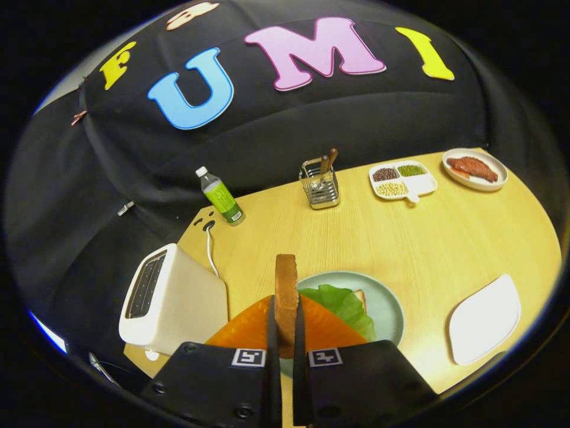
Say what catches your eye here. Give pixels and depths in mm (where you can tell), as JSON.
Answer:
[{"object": "bread slice", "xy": [286, 291], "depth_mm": 118}, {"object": "greens", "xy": [343, 303]}, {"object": "plate", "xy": [388, 309], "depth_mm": 210}]

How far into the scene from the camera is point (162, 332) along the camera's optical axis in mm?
144

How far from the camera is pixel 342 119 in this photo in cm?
50.9

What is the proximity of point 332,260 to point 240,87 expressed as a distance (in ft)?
1.978

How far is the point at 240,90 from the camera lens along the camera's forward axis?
47.3cm

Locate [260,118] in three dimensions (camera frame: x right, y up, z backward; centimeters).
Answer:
(-7.9, 34.5, -54.2)

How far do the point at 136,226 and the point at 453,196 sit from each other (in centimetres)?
123.1

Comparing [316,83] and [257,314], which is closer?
[257,314]

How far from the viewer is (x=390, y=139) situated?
1.711 feet

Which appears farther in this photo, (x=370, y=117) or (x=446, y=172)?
(x=370, y=117)

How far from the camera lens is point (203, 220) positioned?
66.8cm

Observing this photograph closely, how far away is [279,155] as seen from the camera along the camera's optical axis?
627 millimetres

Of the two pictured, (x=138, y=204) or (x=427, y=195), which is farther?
(x=138, y=204)

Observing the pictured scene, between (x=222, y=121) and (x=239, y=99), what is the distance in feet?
0.346

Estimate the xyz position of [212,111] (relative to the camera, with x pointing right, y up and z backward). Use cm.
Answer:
(-24.0, 39.2, -53.0)

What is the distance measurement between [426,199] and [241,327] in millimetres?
429

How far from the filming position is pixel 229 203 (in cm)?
53.3

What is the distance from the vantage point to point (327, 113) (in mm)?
503
